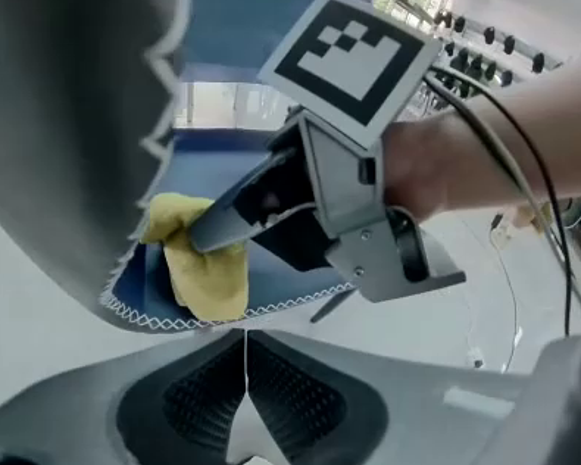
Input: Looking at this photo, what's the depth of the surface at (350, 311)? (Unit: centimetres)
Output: 77.9cm
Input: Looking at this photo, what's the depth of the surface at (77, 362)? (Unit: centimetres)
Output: 36.2cm
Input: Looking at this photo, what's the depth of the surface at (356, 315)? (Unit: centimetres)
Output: 77.9cm
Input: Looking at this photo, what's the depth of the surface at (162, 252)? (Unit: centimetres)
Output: 20.5cm
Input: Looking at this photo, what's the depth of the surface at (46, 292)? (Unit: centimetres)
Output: 41.0cm
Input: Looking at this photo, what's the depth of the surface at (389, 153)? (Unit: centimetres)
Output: 13.1cm
